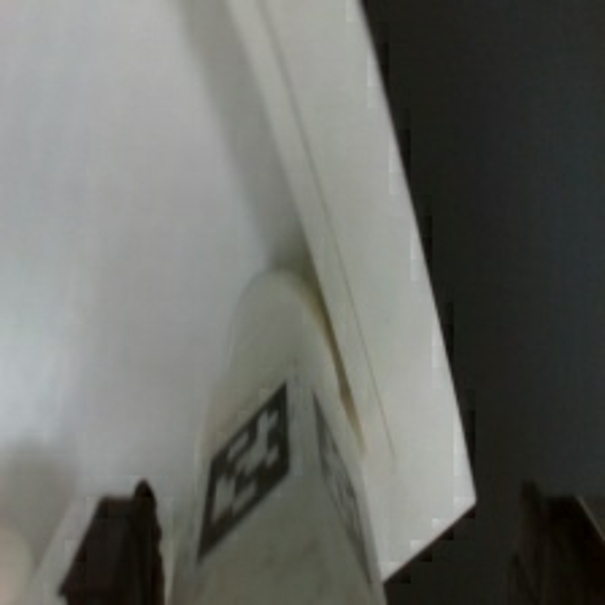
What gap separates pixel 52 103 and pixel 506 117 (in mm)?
140

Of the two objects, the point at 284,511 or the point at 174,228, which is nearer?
the point at 284,511

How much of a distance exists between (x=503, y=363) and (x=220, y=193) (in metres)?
0.11

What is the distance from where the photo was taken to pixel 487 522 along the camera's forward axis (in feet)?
0.56

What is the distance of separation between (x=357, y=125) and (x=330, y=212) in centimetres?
1.4

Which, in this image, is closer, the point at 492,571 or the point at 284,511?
the point at 284,511

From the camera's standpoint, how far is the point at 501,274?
5.93 inches

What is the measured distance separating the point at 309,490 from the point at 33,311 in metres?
0.11

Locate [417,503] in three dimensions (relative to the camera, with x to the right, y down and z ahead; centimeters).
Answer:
(3.4, 3.5, 13.0)

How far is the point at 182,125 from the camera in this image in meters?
0.13

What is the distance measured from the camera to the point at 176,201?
0.13m

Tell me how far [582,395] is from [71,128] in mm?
185

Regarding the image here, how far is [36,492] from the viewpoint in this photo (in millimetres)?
147

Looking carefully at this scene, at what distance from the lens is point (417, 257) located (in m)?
0.12

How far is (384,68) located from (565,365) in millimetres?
94

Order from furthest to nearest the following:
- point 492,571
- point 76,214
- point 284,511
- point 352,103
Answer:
1. point 492,571
2. point 76,214
3. point 352,103
4. point 284,511

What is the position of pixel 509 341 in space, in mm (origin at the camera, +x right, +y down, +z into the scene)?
(74, 9, 156)

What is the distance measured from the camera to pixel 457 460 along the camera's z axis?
0.13 metres

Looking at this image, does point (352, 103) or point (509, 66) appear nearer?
point (352, 103)

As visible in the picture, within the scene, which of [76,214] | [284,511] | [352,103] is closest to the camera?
[284,511]

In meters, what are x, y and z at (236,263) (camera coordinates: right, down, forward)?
(-0.023, -0.006, 0.138)

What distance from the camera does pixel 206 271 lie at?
0.452 feet

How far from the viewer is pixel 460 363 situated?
15.6cm
